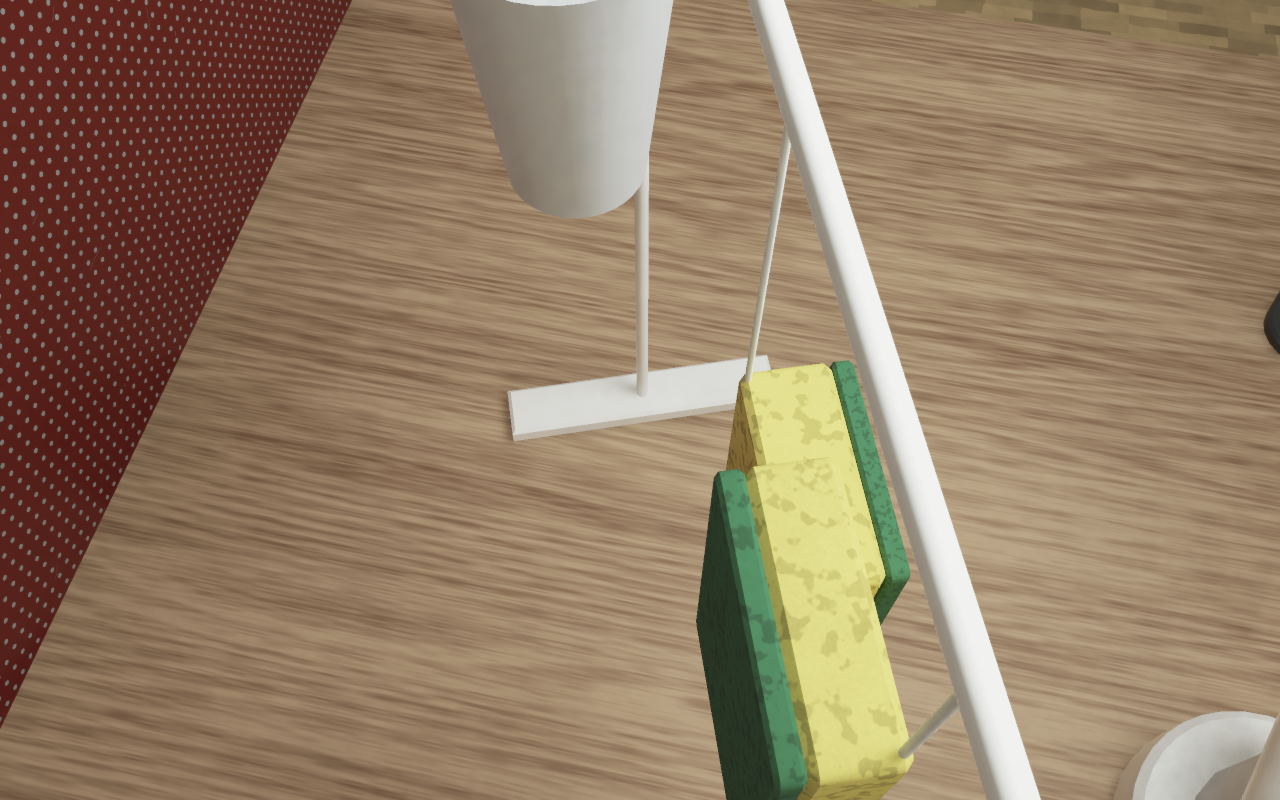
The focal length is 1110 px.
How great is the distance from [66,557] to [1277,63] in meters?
0.875

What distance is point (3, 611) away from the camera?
567 millimetres

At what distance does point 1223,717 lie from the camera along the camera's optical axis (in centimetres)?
54.9

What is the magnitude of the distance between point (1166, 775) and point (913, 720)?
12.1cm

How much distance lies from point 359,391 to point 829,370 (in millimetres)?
442

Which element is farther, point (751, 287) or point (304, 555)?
point (751, 287)

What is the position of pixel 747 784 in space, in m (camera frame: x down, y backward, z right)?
(0.080, -0.232, 0.022)

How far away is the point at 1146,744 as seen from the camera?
0.570 meters

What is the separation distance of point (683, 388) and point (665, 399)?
0.52 inches

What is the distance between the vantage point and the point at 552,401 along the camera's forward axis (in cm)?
66.3

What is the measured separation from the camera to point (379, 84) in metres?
0.804

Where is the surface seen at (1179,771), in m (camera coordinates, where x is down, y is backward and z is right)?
(0.180, -0.536, 0.261)

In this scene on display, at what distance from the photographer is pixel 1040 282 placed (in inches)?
28.25

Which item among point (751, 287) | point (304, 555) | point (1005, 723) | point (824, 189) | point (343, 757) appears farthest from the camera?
point (751, 287)

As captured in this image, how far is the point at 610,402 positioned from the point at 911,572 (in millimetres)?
199

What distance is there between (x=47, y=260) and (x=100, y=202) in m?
0.049

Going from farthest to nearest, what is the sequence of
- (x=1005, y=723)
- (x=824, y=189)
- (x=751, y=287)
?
(x=751, y=287)
(x=824, y=189)
(x=1005, y=723)

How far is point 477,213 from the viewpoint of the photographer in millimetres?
747

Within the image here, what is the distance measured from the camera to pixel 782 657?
0.203m

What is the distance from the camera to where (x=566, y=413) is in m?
0.659

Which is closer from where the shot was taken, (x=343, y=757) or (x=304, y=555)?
(x=343, y=757)

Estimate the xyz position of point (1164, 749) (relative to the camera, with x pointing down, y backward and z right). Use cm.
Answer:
(17.1, -54.1, 25.6)

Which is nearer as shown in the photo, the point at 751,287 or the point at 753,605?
the point at 753,605
